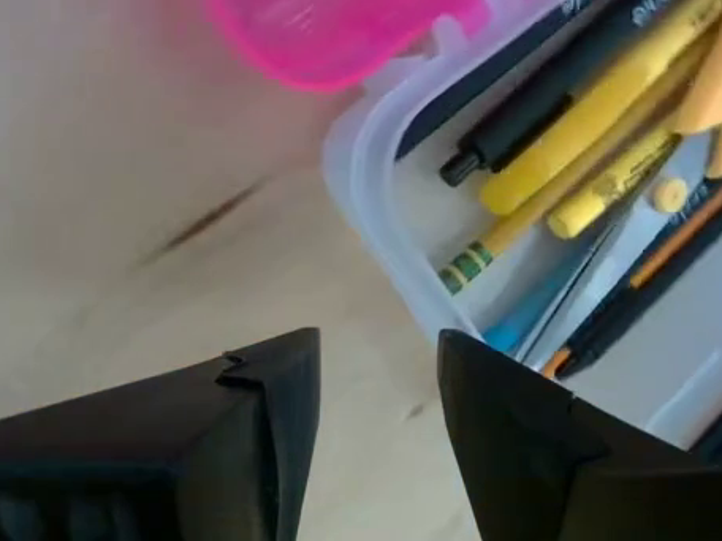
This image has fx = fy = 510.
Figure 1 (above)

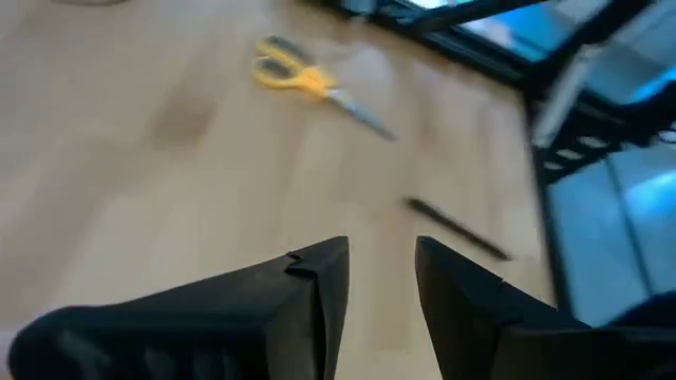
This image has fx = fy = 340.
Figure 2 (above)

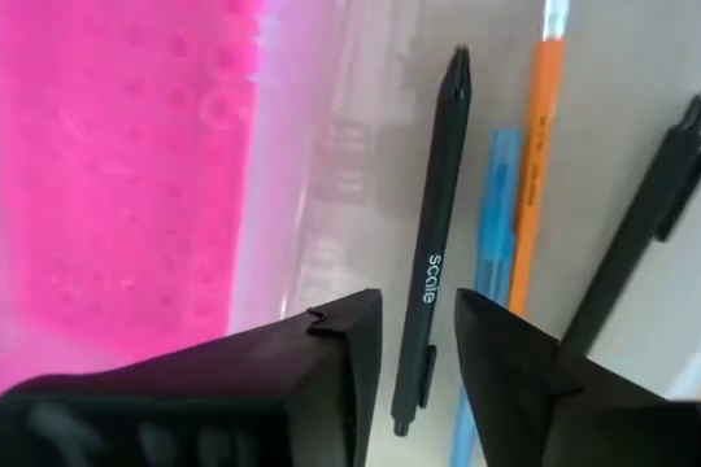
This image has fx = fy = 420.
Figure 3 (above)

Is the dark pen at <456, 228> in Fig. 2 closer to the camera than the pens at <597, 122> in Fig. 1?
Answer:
Nope
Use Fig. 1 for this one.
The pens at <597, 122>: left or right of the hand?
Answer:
right
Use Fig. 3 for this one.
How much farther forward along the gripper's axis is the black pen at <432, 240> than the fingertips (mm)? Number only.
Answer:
34
